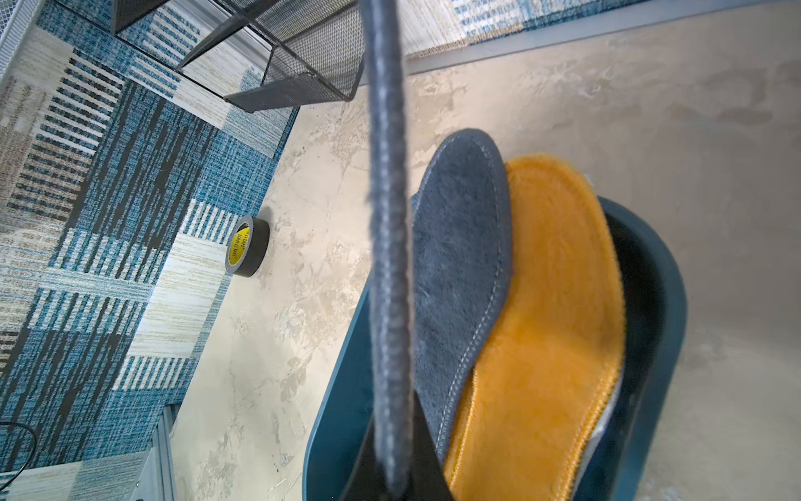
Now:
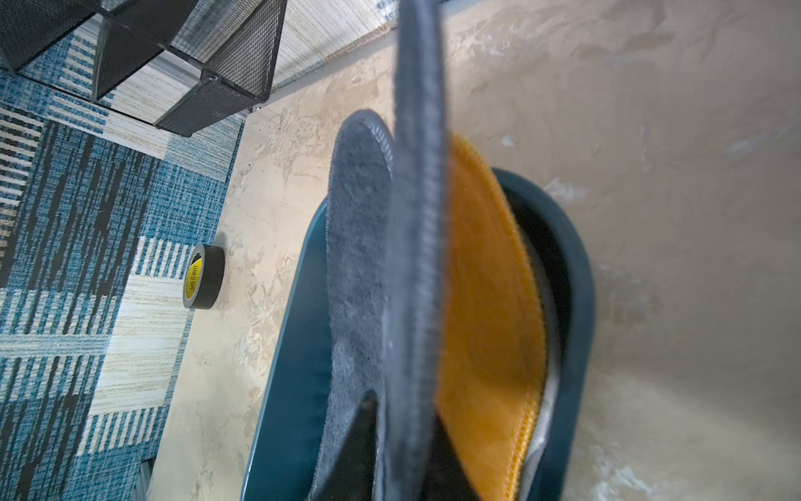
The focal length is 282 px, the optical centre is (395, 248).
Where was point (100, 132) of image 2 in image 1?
[171, 96]
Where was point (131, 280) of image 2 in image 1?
[179, 238]
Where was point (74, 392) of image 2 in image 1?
[117, 332]
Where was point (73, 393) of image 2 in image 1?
[116, 332]
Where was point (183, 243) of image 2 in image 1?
[227, 211]
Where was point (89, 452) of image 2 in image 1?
[123, 388]
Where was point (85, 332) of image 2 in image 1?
[134, 279]
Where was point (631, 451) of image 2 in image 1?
[677, 475]
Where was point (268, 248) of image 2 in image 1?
[319, 232]
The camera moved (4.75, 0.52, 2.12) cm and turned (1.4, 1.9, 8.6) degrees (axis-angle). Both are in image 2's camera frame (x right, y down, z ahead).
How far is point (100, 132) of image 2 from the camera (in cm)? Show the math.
Same point in image 1: (171, 96)
Lens distortion: small, but non-square pixels can throw off triangulation
Depth ≈ 48.1 cm
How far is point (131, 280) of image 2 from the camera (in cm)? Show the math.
Same point in image 1: (179, 238)
Lens distortion: small
Corrected for the turn = (179, 238) rotated by (-1.4, -1.9, -8.6) degrees = (165, 279)
Shift in x = 165 − 131 = 34 px
Pixels from centre = 165 − 395 = -230 px
Depth = (focal length × move right − pixels from centre × move ahead) / shift = (282 × 4.75 − (-230) × 2.12) / 34 = (1339.5 − (-487.6)) / 34 = 1827.1 / 34 = 53.7 cm
